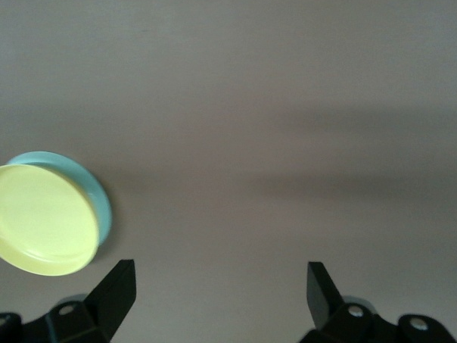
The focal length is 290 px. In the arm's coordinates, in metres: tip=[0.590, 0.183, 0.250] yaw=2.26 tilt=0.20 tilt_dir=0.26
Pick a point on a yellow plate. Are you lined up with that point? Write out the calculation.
Yellow plate: pixel (49, 232)
Where the gripper would land: (249, 152)
Gap right in the picture ~ -0.315 m
Gap up in the picture ~ -0.129 m
Picture right, in the arm's axes = (cos(yaw), sin(yaw)) = (cos(2.26), sin(2.26)) = (-0.636, 0.772)
Picture up, in the arm's axes = (-sin(yaw), cos(yaw)) = (-0.772, -0.636)
Move = gap right * picture right + gap up * picture up = -0.315 * (-0.636, 0.772) + (-0.129) * (-0.772, -0.636) = (0.300, -0.161) m
Target = tip + move = (0.590, 0.183) + (0.300, -0.161) = (0.890, 0.022) m
Length of the move = sqrt(0.300**2 + (-0.161)**2) = 0.340 m
Lined up (within 0.02 m)? 0.340 >= 0.02, so no
